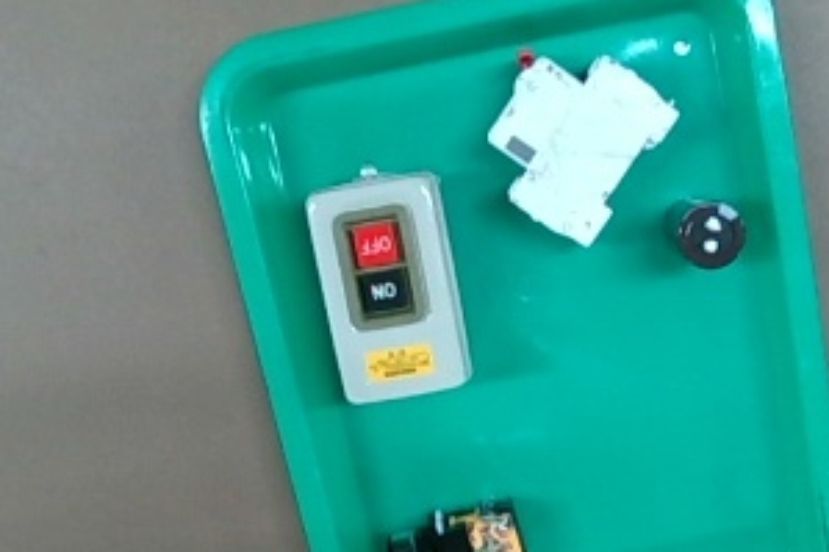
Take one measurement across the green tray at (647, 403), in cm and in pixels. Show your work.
Actual size: about 26.3 cm
Edges: (267, 383), (813, 274)
Size in the image = sqrt((813 - 267)^2 + (383 - 274)^2) = 557 px
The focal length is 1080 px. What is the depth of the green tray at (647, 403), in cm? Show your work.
Depth = focal length * actual size / size in the image = 1080 * 26.3 / 557 = 51.0 cm
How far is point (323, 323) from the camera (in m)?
0.52
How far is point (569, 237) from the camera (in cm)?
49.9
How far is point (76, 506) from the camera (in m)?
0.55
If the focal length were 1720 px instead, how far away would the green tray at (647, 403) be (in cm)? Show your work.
Depth = focal length * actual size / size in the image = 1720 * 26.3 / 557 = 81.2 cm
